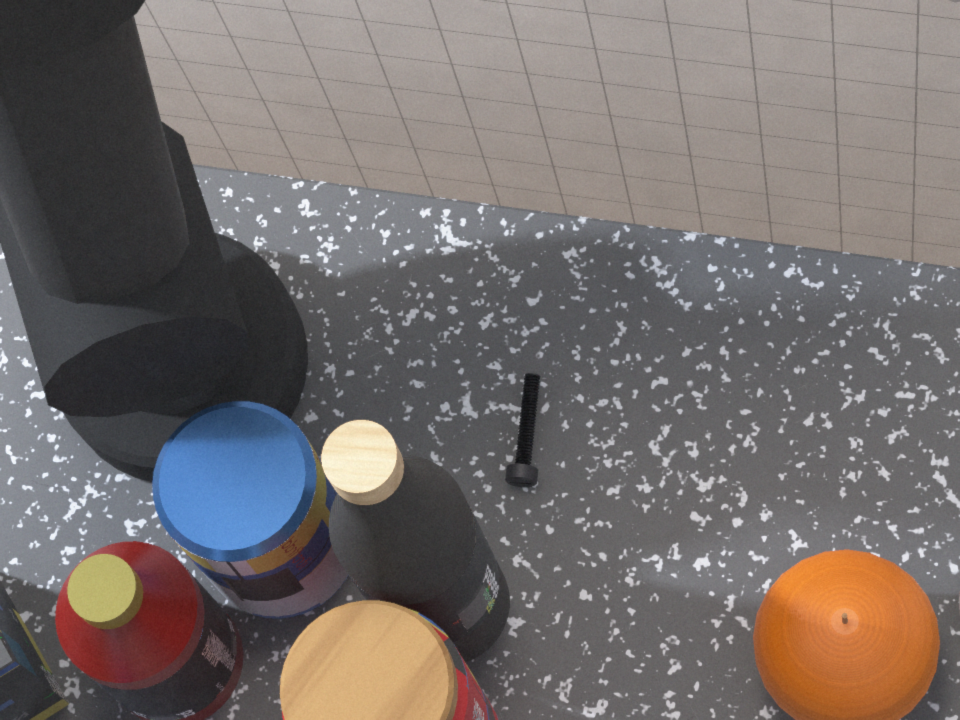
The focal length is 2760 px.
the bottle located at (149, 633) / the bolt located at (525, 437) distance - 0.2 meters
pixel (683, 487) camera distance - 1.3 meters
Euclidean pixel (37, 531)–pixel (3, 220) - 0.2 meters
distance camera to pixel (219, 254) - 1.2 meters
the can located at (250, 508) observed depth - 1.2 meters
